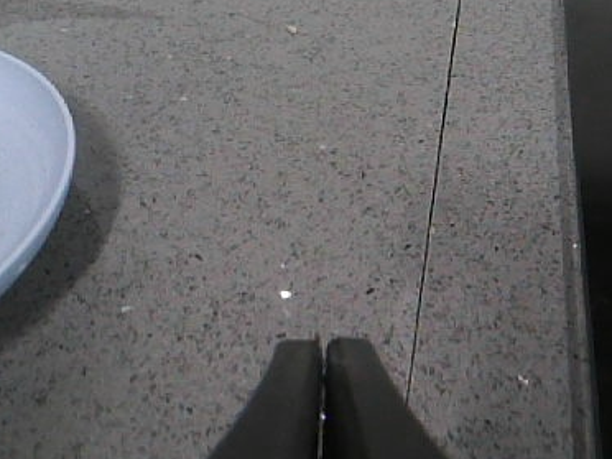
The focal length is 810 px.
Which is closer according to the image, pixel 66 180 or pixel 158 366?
pixel 158 366

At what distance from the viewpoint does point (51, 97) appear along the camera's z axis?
0.36 meters

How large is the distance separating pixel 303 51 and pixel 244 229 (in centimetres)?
14.9

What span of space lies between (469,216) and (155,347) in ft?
0.47

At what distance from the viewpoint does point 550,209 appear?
1.152 feet

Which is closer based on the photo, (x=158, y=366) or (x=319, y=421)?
(x=319, y=421)

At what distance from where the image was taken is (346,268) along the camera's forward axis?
322 mm

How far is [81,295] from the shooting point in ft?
1.02

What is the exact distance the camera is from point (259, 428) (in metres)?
0.09

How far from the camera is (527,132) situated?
0.39 meters

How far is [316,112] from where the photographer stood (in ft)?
1.32

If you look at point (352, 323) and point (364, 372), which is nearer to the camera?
point (364, 372)

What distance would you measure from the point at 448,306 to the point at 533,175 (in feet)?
0.31

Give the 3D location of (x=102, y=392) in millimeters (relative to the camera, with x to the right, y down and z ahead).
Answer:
(-68, 54, 279)

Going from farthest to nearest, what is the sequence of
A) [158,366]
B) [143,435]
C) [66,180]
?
1. [66,180]
2. [158,366]
3. [143,435]

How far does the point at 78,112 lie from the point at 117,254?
10.5cm

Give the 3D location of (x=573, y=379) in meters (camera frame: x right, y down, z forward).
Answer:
(0.093, 0.052, 0.283)

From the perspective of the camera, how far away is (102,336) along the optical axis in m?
0.30

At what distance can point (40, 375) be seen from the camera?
28.4cm

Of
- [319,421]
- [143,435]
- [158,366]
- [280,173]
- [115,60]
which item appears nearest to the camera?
[319,421]

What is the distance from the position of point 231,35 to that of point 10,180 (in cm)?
16.8

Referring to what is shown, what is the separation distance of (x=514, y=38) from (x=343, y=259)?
212 millimetres

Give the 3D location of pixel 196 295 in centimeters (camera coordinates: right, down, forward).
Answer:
(-4.1, 2.5, 31.1)
